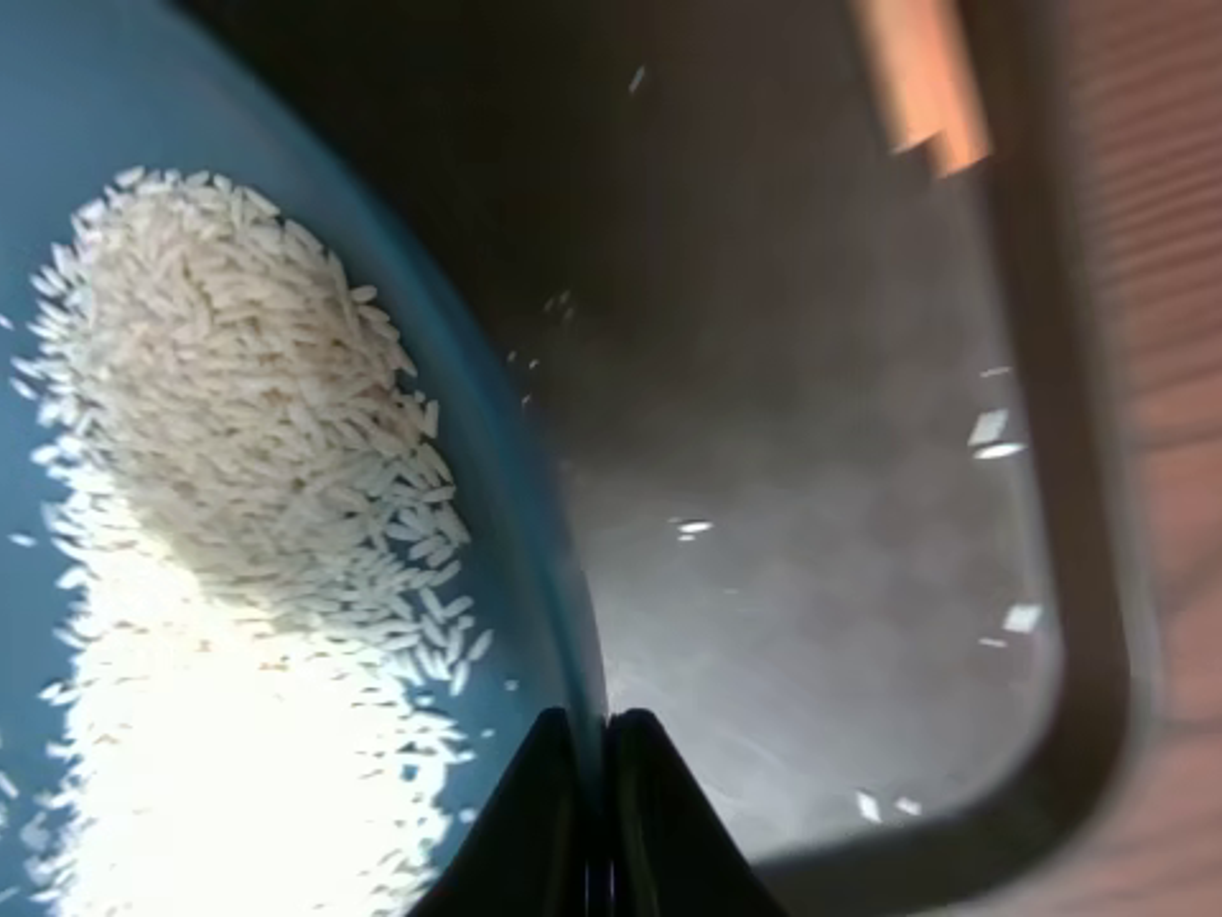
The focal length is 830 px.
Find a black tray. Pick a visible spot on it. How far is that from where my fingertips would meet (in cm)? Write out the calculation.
Where the fingertips would meet: at (577, 752), depth ≈ 9.5 cm
Black tray: at (752, 301), depth ≈ 16.7 cm
Ahead = object depth − fingertip depth = 16.7 − 9.5 = 7.2 cm
Right of the fingertips ≈ 3.4 cm
Down from the fingertips ≈ -6.6 cm
Distance = √(ahead² + right² + down²) = √(7.2² + 3.4² + (-6.6)²) = 10.3 cm
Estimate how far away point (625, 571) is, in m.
0.173
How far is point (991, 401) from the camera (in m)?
0.170
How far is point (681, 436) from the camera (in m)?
0.170
